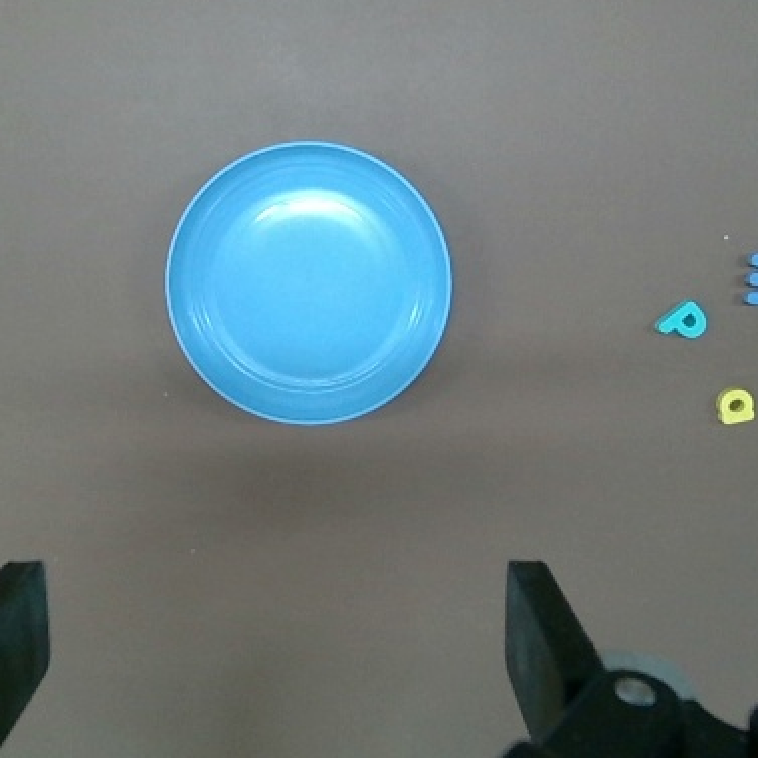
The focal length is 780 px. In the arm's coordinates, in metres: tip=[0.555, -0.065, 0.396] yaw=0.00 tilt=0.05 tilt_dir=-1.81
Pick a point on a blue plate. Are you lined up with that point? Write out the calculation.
Blue plate: at (310, 264)
Going straight down, the gripper lands at: (320, 295)
Error right in the picture ≈ -0.007 m
Error up in the picture ≈ 0.022 m
Picture right, in the arm's axes = (cos(yaw), sin(yaw)) = (cos(0.00), sin(0.00)) = (1.000, 0.000)
Picture up, in the arm's axes = (-sin(yaw), cos(yaw)) = (0.000, 1.000)
Move = error right · picture right + error up · picture up = -0.007 · (1.000, 0.000) + 0.022 · (0.000, 1.000) = (-0.007, 0.022) m
Target = tip + move = (0.555, -0.065) + (-0.007, 0.022) = (0.548, -0.043) m
Length of the move = √((-0.007)² + 0.022²) = 0.023 m
Lined up (within 0.02 m)? 0.023 ≥ 0.02, so no
